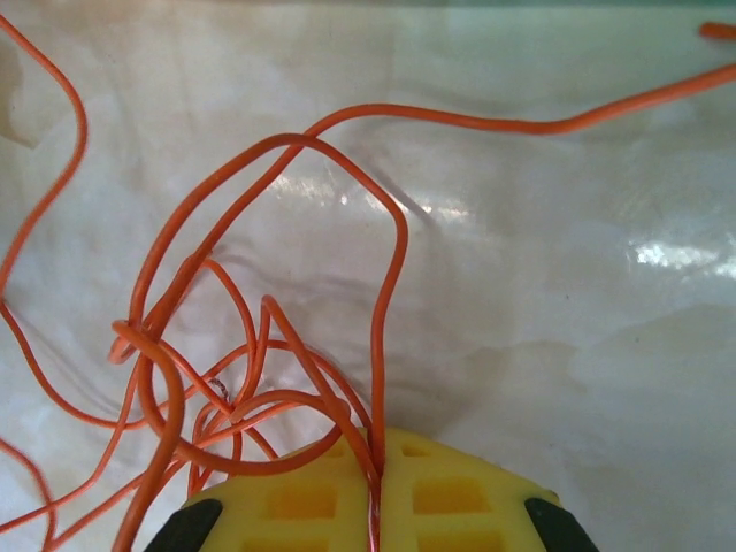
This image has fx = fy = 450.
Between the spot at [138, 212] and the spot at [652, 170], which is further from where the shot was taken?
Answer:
spot at [138, 212]
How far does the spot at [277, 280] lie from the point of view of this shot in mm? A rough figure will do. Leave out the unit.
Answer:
97
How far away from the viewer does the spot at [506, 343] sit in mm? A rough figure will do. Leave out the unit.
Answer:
83
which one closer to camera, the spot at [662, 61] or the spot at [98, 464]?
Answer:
spot at [662, 61]
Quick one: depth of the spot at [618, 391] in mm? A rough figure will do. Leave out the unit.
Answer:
78
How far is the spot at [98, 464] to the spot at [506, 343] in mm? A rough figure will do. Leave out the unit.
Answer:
118
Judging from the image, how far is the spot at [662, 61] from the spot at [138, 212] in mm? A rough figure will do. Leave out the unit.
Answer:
108
